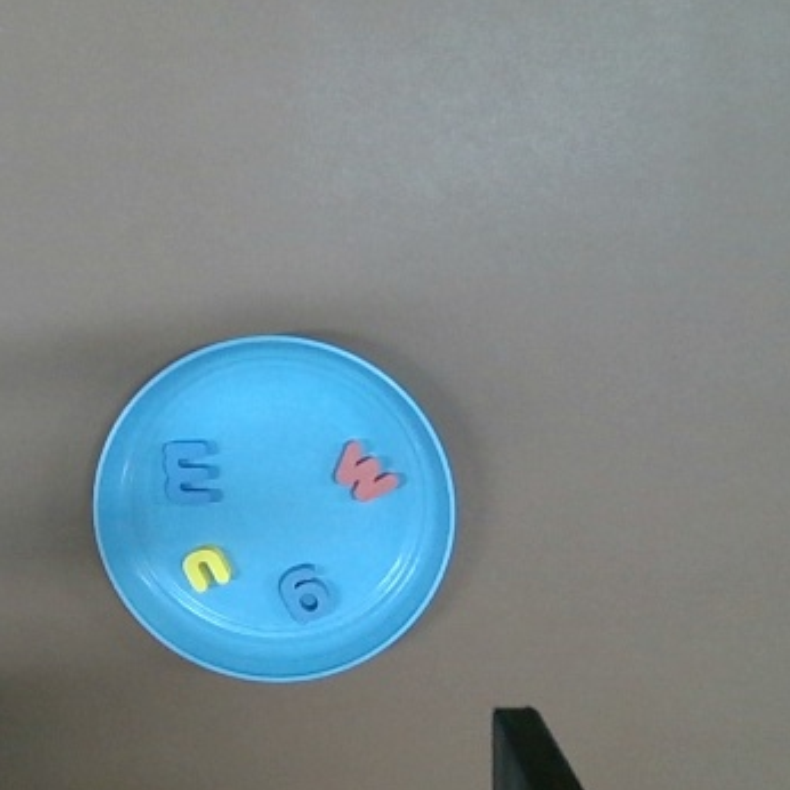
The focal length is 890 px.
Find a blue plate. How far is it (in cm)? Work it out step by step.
Pixel: (275, 489)
Edge pixels: (94, 509), (453, 509)
Span in the image = 453 - 94 = 359 px
True span ~ 19.6 cm
Distance from the camera = focal length * true span / span in the image = 890 * 19.6 / 359 = 48.6 cm
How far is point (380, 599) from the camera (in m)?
0.505
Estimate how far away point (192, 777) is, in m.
0.544
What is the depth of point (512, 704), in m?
0.523
